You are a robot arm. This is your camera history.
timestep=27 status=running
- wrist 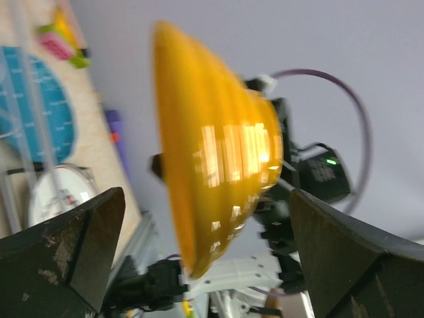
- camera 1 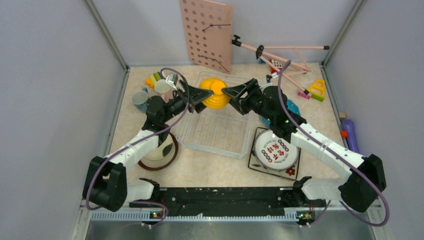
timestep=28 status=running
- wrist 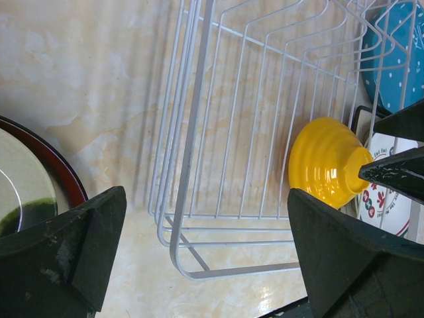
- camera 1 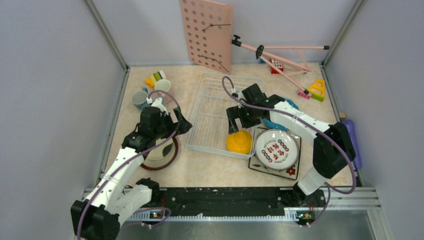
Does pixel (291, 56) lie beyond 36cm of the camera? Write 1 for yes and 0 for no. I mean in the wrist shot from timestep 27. 1
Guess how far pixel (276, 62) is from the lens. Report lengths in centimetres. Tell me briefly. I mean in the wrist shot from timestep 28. Pixel (276, 62) sits 36cm from the camera.
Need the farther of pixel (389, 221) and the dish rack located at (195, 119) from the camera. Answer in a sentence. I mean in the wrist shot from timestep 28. Measured from the camera, the farther of pixel (389, 221) and the dish rack located at (195, 119) is pixel (389, 221).
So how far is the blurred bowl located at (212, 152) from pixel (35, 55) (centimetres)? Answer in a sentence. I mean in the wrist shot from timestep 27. The distance of the blurred bowl located at (212, 152) from pixel (35, 55) is about 56cm.
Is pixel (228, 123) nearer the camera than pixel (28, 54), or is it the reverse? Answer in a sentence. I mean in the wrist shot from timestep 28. Between pixel (228, 123) and pixel (28, 54), the one that comes first in depth is pixel (28, 54).
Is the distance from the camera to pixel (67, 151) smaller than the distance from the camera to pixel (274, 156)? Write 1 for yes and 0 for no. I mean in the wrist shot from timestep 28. 1
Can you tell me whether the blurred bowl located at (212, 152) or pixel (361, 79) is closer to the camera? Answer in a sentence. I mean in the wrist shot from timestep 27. Between the blurred bowl located at (212, 152) and pixel (361, 79), the one more in the foreground is the blurred bowl located at (212, 152).
